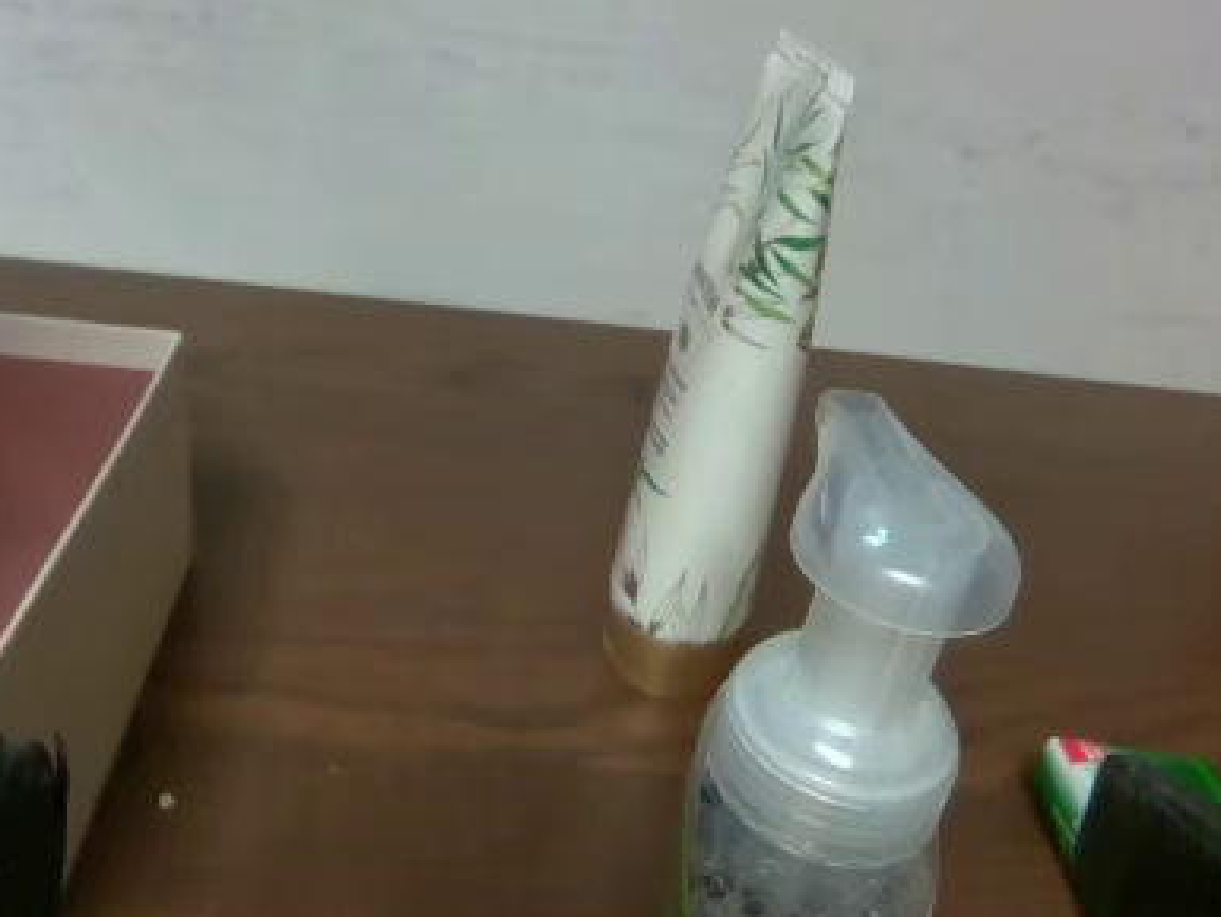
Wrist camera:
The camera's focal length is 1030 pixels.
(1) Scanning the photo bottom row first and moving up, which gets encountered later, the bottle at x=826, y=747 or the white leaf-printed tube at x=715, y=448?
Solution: the white leaf-printed tube
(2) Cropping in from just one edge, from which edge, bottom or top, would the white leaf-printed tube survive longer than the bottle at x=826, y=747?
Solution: bottom
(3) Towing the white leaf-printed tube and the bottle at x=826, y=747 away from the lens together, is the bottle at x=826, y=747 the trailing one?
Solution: yes
